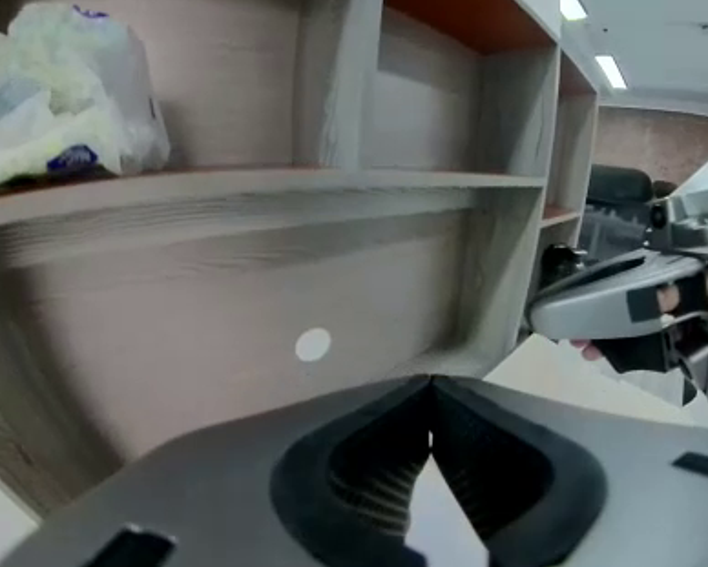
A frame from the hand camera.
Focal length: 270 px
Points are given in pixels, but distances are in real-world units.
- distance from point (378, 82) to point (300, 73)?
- The distance separating point (378, 82) and point (300, 73) is roughly 4.0 inches.
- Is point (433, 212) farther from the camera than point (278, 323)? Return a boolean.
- true
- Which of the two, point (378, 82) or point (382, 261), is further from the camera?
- Looking at point (378, 82) and point (382, 261), the one further back is point (382, 261).
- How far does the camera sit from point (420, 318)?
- The z-distance from the camera to point (420, 318) is 18.8 inches.
